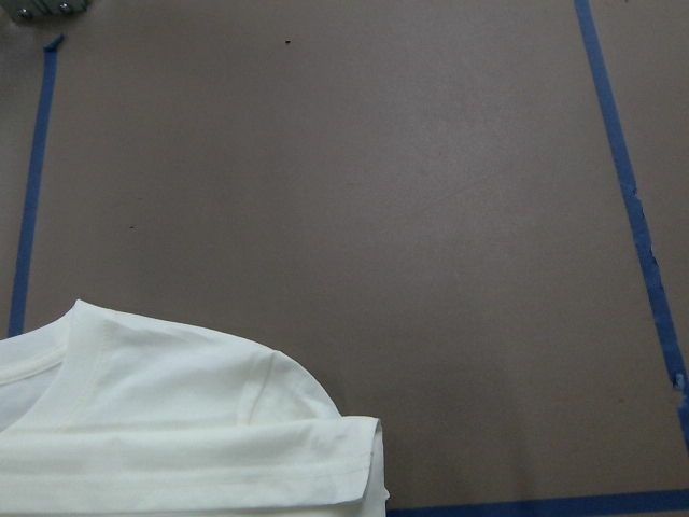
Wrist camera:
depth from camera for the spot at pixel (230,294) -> 12.4 inches.
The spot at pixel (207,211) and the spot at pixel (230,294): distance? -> 2.4 inches.
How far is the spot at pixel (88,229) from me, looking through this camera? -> 13.3 inches.
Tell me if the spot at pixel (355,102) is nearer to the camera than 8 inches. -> No.
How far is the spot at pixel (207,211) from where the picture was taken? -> 13.2 inches.
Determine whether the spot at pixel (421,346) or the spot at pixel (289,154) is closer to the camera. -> The spot at pixel (421,346).
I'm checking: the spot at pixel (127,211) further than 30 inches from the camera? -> No.
